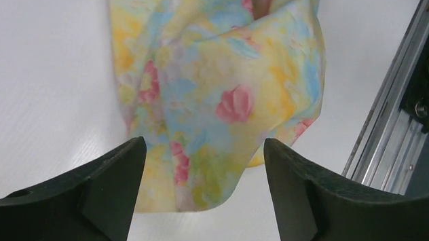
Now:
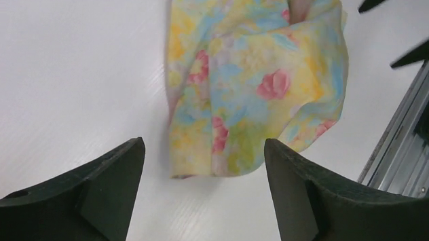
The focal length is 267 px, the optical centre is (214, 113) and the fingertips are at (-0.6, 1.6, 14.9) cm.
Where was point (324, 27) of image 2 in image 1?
[291, 20]
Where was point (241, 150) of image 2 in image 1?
[205, 182]
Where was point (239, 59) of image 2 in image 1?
[191, 72]
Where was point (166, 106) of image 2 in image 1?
[123, 124]
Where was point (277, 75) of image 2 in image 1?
[237, 92]
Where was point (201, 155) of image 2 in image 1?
[163, 186]
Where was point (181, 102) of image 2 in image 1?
[135, 125]
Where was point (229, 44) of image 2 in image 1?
[178, 54]
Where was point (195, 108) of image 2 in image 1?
[151, 132]
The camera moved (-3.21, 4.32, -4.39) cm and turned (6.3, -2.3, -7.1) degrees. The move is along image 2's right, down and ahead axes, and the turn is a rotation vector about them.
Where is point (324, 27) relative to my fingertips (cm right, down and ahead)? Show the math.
In image 1: (291, 20)
Lens distortion: small
With the camera's turn undone = (291, 20) rotated by (-6.3, 2.3, 7.1) degrees = (309, 61)
Shift in y = 61 - 27 = 34 px
Pixels from centre = 61 - 113 = -52 px
Depth = (focal length · move down - pixels from centre · move ahead) / shift = (267 · 4.32 - (-52) · (-4.39)) / 34 = (1153.44 - 228.28) / 34 = 925.16 / 34 = 27.2 cm
Right of the camera ≈ 11.3 cm
Down from the camera ≈ -8.9 cm
Offset = (right, down, depth) - fingertips = (11.3, -8.9, 27.2) - (-0.6, 1.6, 14.9) = (11.9, -10.5, 12.3) cm
Between the fingers? no
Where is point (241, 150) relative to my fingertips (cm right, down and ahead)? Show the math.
In image 1: (205, 182)
Lens distortion: small
With the camera's turn undone = (205, 182) rotated by (-6.3, 2.3, 7.1) degrees = (205, 213)
Shift in y = 213 - 150 = 63 px
Pixels from centre = 213 - 113 = 100 px
Depth = (focal length · move down - pixels from centre · move ahead) / shift = (267 · 4.32 - 100 · (-4.39)) / 63 = (1153.44 - (-439)) / 63 = 1592.44 / 63 = 25.3 cm
Right of the camera = (x - centre x) · depth / focal length = (241 - 214) · 25.3 / 267 = 2.6 cm
Down from the camera = (y - centre y) · depth / focal length = (150 - 113) · 25.3 / 267 = 3.5 cm
Offset = (right, down, depth) - fingertips = (2.6, 3.5, 25.3) - (-0.6, 1.6, 14.9) = (3.2, 1.9, 10.4) cm
Between the fingers? no
